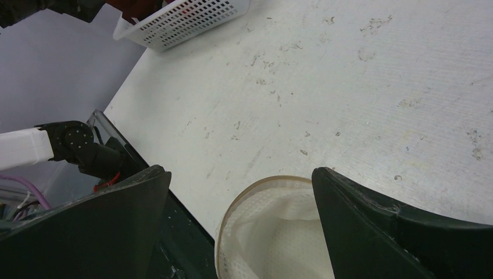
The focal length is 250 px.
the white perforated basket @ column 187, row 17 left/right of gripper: left
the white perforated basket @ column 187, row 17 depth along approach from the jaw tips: 16.7 inches
